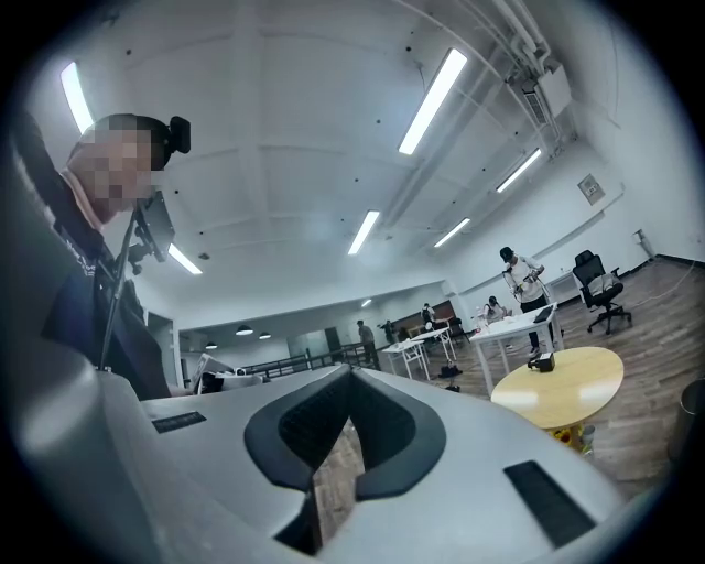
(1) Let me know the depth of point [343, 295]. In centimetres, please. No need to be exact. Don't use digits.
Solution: Four hundred ninety-eight centimetres.
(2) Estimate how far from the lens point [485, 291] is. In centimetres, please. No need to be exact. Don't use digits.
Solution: Five hundred twenty-six centimetres.
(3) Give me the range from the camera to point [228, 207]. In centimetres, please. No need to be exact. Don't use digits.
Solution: Two hundred ninety-six centimetres.
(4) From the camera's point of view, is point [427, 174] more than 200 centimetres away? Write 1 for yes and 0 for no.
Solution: 1
